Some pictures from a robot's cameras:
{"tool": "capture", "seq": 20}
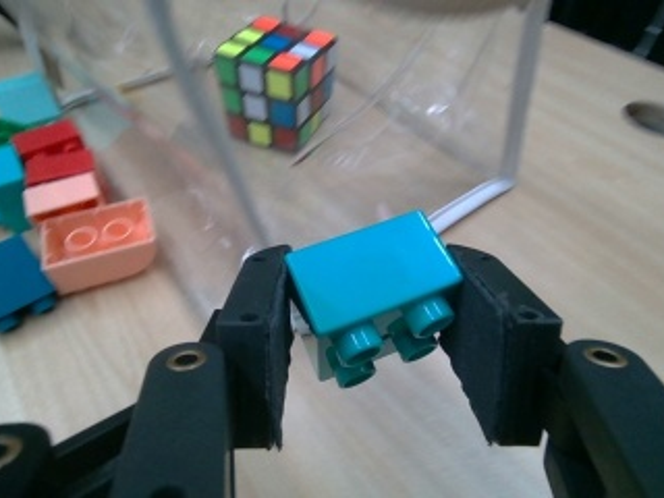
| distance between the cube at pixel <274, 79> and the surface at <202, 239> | 9.7 centimeters |
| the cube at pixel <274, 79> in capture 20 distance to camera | 25.0 centimeters |
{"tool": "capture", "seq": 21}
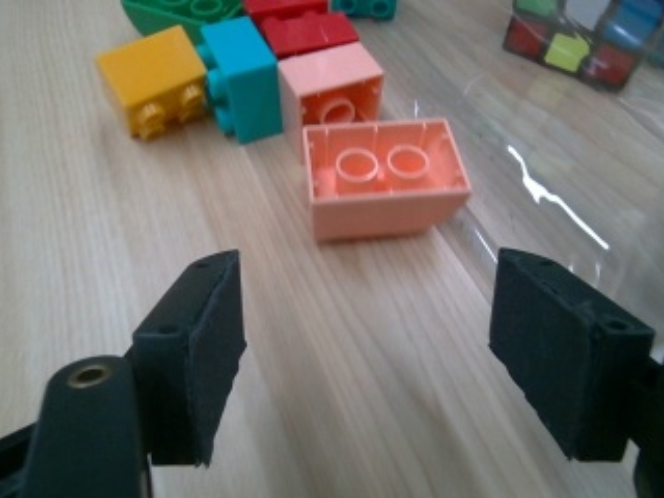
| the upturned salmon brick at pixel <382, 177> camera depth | 14.2 centimeters |
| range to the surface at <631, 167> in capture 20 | 30.1 centimeters |
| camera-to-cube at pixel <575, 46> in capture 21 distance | 19.0 centimeters |
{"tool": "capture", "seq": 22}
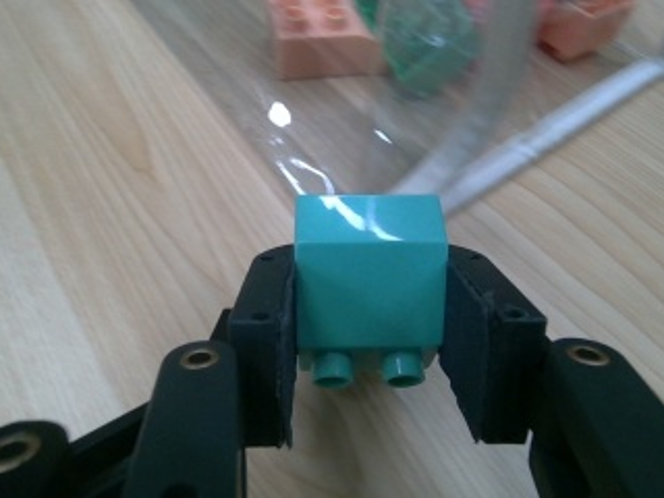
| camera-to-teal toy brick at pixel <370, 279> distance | 8.7 centimeters |
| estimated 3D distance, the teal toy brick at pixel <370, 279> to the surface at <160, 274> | 7.7 centimeters |
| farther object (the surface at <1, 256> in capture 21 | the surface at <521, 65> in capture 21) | the surface at <521, 65> in capture 21 |
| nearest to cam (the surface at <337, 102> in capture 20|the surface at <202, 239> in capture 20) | the surface at <202, 239> in capture 20 |
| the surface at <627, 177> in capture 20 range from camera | 29.3 centimeters |
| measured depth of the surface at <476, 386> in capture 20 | 8.2 centimeters |
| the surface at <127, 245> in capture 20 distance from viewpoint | 20.7 centimeters |
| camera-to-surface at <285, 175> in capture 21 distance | 16.7 centimeters |
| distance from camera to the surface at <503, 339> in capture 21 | 9.3 centimeters |
